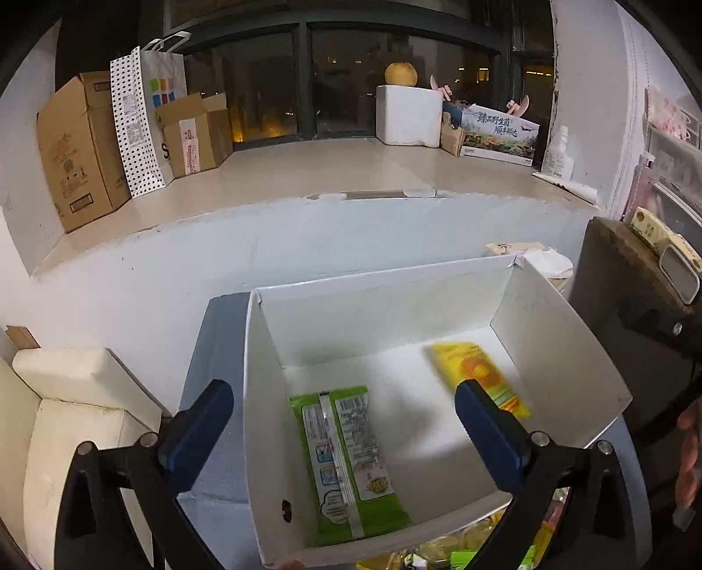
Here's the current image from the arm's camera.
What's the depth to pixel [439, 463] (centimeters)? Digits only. 21
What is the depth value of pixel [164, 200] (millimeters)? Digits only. 421
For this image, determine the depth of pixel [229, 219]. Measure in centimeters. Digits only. 35
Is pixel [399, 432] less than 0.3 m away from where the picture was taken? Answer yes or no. yes
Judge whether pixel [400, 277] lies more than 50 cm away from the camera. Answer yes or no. no
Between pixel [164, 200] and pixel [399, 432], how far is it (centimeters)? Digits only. 56
